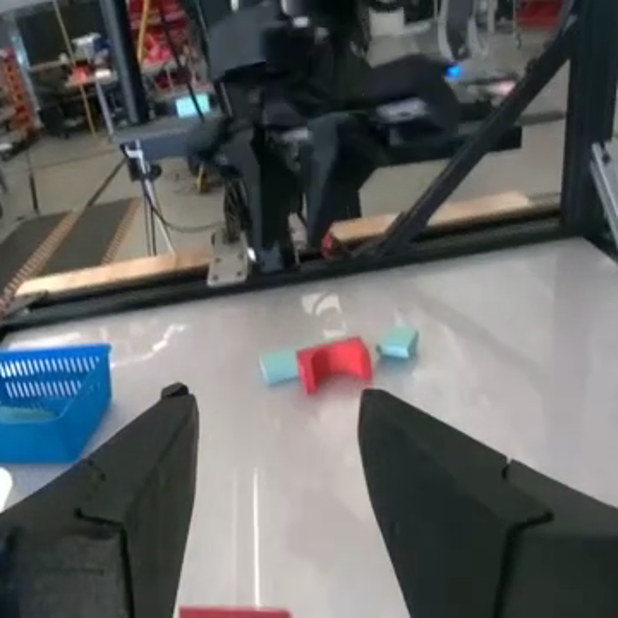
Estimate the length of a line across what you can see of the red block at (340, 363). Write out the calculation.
True span ≈ 6.3 cm
Endpoints: (300, 372), (369, 357)
Apparent span = √((369 - 300)² + (372 - 357)²) = 71 px
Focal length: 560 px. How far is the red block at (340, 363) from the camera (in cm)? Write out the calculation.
Depth = focal length · true span / apparent span = 560 · 6.3 / 71 = 49.7 cm
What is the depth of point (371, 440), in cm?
9.6
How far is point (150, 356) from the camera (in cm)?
61.4
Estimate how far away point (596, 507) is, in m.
0.06
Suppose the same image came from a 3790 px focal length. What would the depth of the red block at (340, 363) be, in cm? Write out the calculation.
Depth = focal length · true span / apparent span = 3790 · 6.3 / 71 = 336.3 cm
